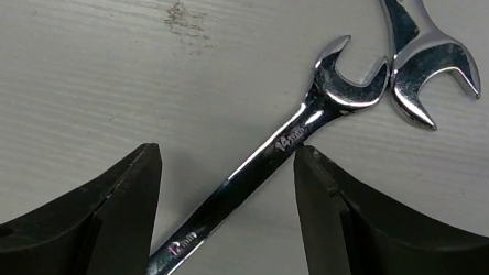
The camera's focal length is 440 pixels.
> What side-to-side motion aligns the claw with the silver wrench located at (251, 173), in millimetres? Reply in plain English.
Looks like 10 millimeters to the right.
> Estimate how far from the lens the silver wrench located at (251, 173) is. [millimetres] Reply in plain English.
I'd say 168 millimeters.
